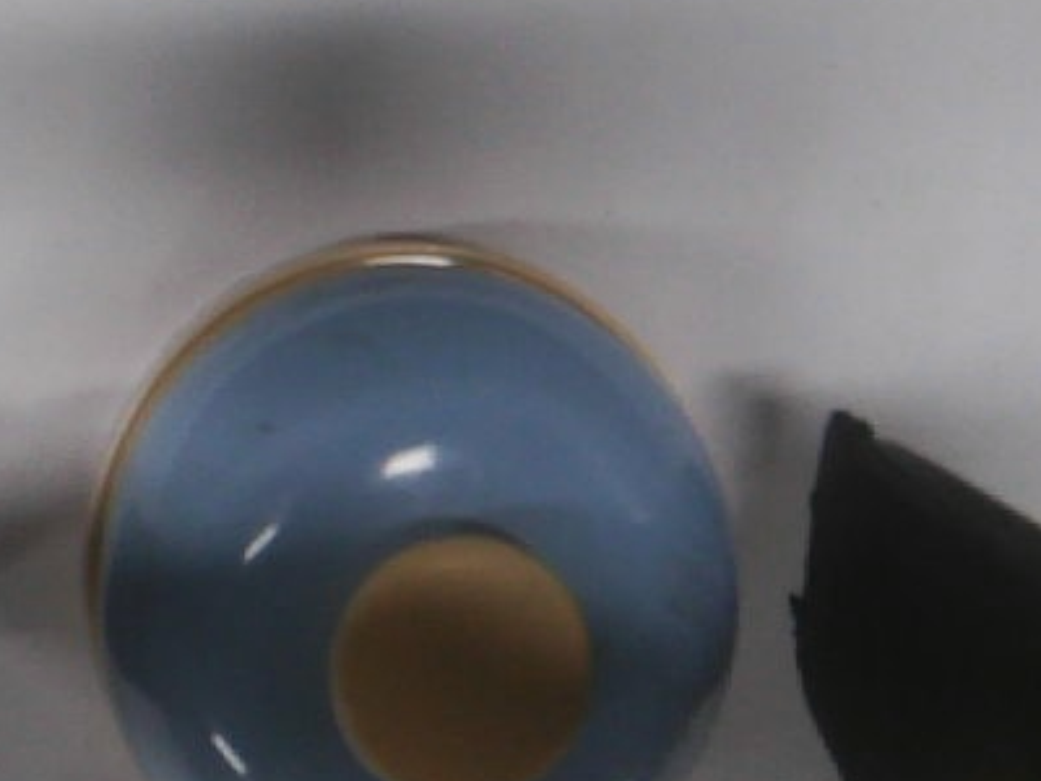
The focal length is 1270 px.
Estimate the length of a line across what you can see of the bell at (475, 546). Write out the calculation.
Real size ≈ 5.6 cm
Edge pixels: (121, 725), (695, 437)
Size in pixels = √((695 - 121)² + (725 - 437)²) = 642 px
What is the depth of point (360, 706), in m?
0.10
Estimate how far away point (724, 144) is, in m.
0.15
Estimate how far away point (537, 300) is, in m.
0.12
